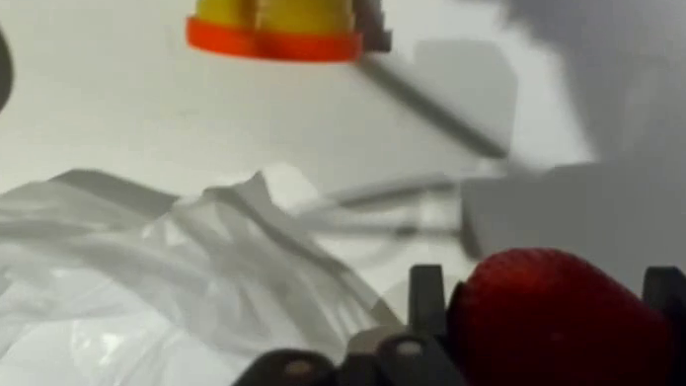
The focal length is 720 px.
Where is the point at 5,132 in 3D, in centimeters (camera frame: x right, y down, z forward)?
(-12.0, -2.1, 27.5)

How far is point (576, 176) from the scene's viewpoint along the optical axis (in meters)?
0.252

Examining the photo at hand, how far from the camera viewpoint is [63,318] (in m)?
0.302

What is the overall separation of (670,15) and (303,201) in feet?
0.464

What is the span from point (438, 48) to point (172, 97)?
94 millimetres

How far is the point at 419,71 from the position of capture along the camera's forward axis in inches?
9.63

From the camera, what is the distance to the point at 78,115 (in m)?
0.268

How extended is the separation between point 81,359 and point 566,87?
0.221m

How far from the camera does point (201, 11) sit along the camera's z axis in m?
0.210

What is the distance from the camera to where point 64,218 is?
238 millimetres

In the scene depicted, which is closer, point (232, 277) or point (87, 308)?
point (232, 277)

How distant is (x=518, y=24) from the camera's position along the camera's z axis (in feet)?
0.767

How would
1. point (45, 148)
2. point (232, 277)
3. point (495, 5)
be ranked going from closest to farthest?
point (495, 5) → point (232, 277) → point (45, 148)

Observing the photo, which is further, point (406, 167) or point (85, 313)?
point (85, 313)

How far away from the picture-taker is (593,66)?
0.774 feet

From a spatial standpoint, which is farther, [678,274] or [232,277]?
[232,277]

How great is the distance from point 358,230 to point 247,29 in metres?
0.096

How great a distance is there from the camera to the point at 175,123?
0.866 feet

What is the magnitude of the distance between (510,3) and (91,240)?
0.151 meters

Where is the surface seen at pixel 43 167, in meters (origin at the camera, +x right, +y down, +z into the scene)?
(-0.109, -0.009, 0.281)

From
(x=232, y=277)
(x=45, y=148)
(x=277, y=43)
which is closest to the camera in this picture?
(x=277, y=43)

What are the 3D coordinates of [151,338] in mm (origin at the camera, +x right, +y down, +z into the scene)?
(-76, 59, 300)

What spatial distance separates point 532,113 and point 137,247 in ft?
0.456
